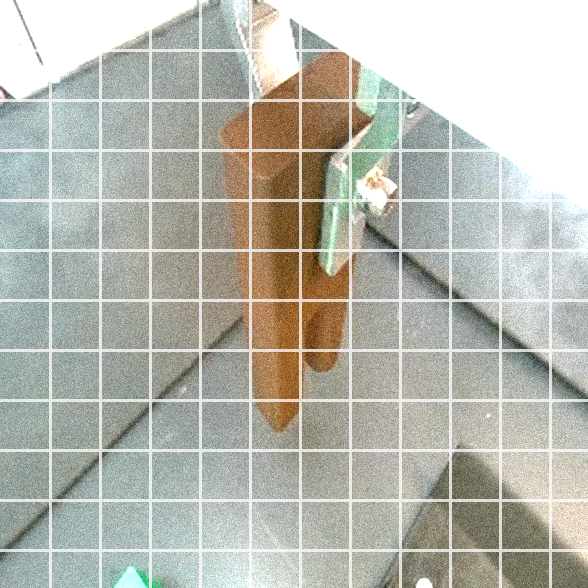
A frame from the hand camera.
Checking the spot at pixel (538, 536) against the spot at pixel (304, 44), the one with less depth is the spot at pixel (538, 536).
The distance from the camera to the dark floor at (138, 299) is 31.5 cm.
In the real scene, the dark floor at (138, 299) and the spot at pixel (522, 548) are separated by 32.5 cm, point to point.
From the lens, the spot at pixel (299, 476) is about 29.4 cm away.
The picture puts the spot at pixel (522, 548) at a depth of 24.2 cm.
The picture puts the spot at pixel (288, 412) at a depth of 22.1 cm.
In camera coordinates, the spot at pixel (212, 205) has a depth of 34.6 cm.
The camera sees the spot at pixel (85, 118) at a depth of 29.4 cm.
